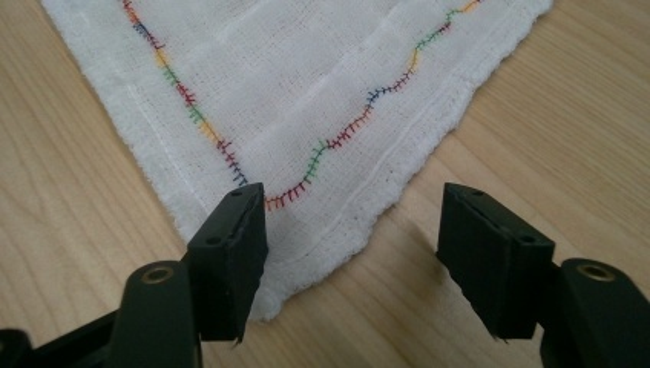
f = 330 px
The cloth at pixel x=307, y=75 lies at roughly 14.0 cm from the camera.
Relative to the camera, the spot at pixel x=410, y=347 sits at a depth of 9.9 cm.
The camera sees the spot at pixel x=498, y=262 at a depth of 6.7 cm.
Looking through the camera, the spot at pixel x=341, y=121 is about 13.1 cm away.
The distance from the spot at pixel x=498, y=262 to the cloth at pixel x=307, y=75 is 10.4 cm.
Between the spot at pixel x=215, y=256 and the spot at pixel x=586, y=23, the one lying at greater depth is the spot at pixel x=586, y=23.
